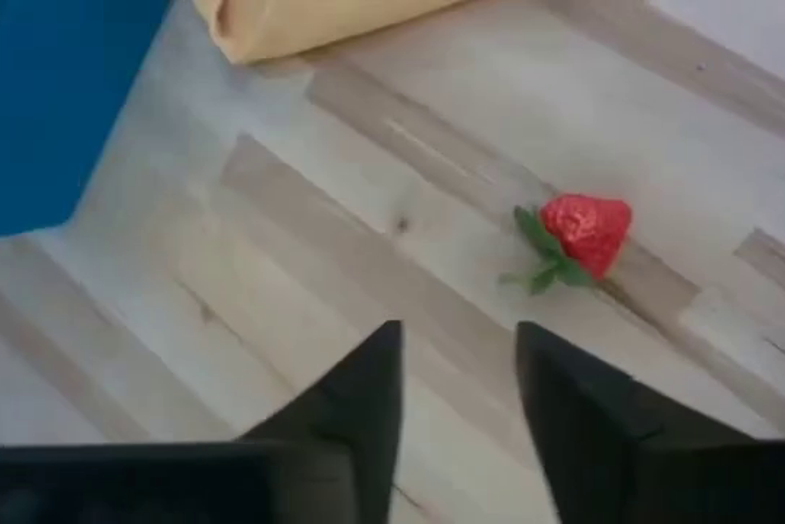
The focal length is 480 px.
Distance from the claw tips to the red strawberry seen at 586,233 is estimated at 7.0 centimeters.
